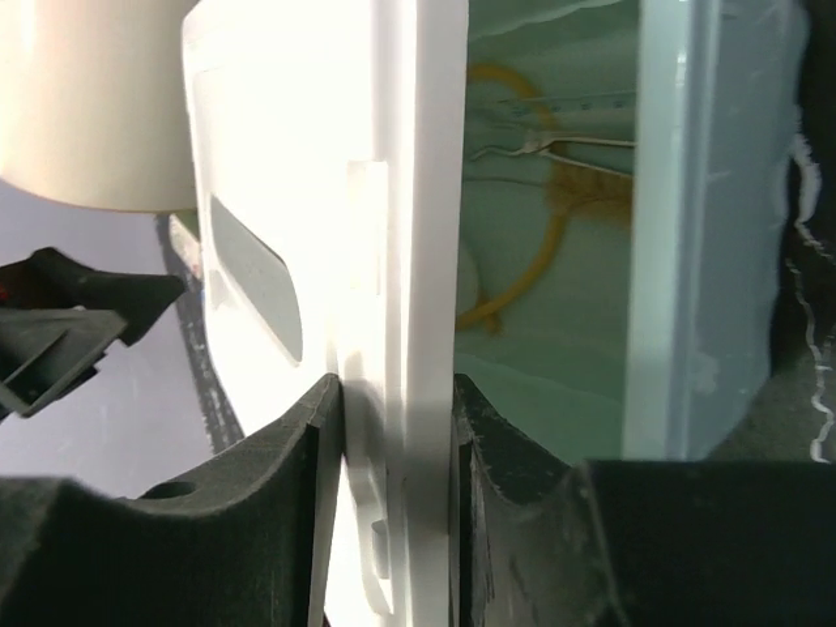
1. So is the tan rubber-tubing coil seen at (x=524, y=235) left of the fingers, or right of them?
Right, no doubt.
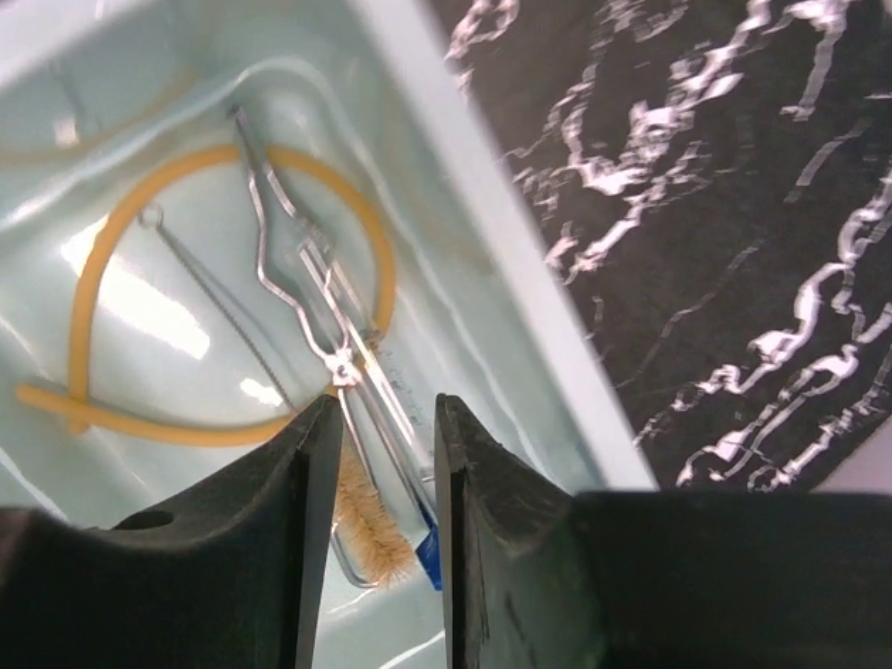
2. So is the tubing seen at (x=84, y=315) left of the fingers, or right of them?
Left, no doubt.
